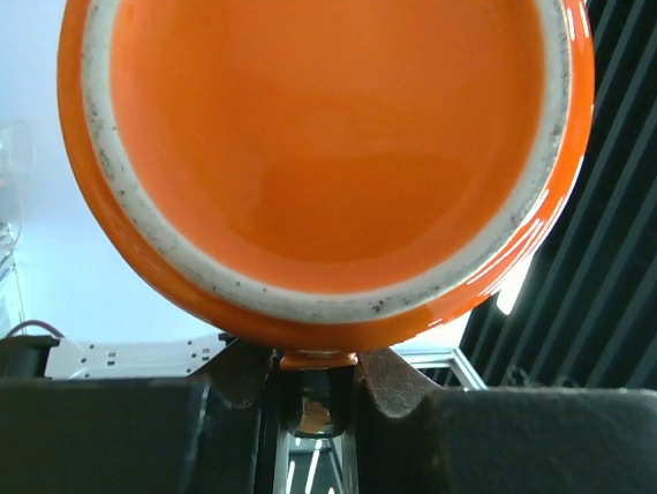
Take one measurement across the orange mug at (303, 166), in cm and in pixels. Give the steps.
True size ≈ 9.1 cm
Opposite edges: (73, 166), (579, 166)
Size in the image = 579 - 73 = 506 px
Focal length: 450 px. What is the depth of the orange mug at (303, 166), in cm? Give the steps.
Distance from the camera = focal length · true size / size in the image = 450 · 9.1 / 506 = 8.1 cm
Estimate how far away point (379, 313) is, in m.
0.078
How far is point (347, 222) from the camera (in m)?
0.086
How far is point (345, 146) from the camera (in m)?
0.086
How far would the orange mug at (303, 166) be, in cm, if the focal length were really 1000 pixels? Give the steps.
Distance from the camera = focal length · true size / size in the image = 1000 · 9.1 / 506 = 18.0 cm
